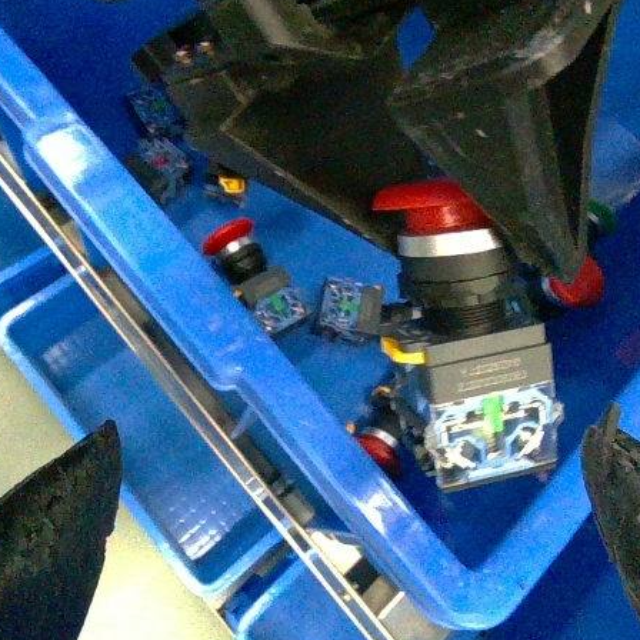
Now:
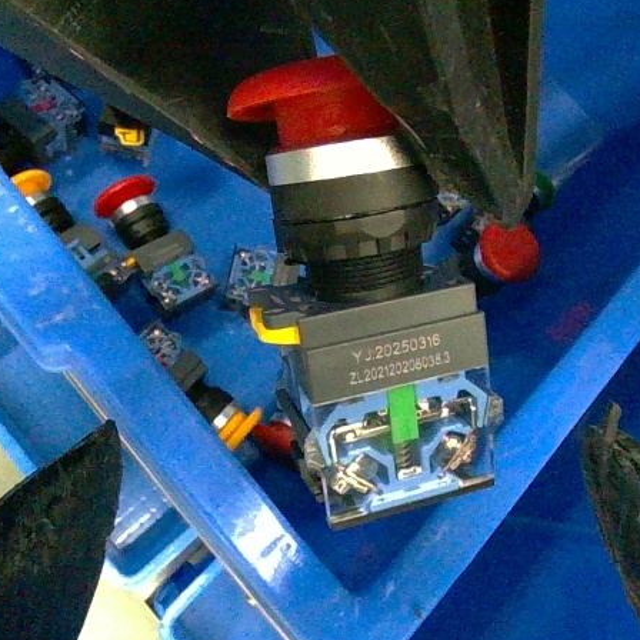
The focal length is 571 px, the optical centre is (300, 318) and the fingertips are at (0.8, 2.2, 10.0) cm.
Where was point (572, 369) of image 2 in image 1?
out of view
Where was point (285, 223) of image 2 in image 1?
[413, 282]
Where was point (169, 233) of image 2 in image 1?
[268, 268]
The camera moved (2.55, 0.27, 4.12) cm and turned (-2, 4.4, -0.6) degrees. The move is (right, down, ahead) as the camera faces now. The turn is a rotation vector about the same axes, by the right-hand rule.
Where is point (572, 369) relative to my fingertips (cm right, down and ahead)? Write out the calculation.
Match in image 1: out of view, so can't triangulate
Depth by eye ~ 19.1 cm
Right of the camera = (x - centre x) * depth / focal length = (572 - 300) * 19.1 / 571 = 9.1 cm
Down from the camera = (y - centre y) * depth / focal length = (369 - 318) * 19.1 / 571 = 1.7 cm
Offset = (right, down, depth) - fingertips = (9.1, 1.7, 19.1) - (0.8, 2.2, 10.0) = (8.3, -0.5, 9.1) cm
Between the fingers? no
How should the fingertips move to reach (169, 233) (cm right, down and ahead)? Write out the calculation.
Match in image 1: (268, 268)
Lens distortion: small
Without the rotation = (268, 268) rotated by (2, -4.4, 0.6) degrees = (224, 247)
Parallax in x = 224 - 169 = 55 px
Pixels from centre = 224 - 300 = -76 px
Depth = (focal length * move right - pixels from centre * move ahead) / parallax = (571 * 2.55 - (-76) * 4.12) / 55 = (1456.05 - (-313.12)) / 55 = 1769.17 / 55 = 32.2 cm
Right of the camera = (x - centre x) * depth / focal length = (169 - 300) * 32.2 / 571 = -7.4 cm
Down from the camera = (y - centre y) * depth / focal length = (233 - 318) * 32.2 / 571 = -4.8 cm
Offset = (right, down, depth) - fingertips = (-7.4, -4.8, 32.2) - (0.8, 2.2, 10.0) = (-8.2, -7.0, 22.2) cm
Between the fingers? no
